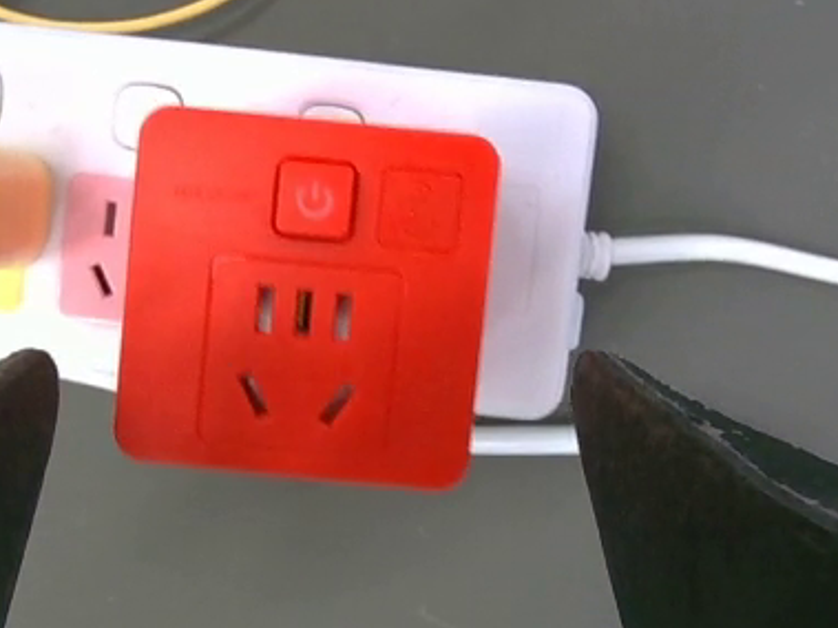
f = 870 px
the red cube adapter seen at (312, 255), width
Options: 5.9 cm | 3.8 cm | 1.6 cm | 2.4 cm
5.9 cm
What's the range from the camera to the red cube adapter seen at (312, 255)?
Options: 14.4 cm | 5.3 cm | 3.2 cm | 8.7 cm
14.4 cm
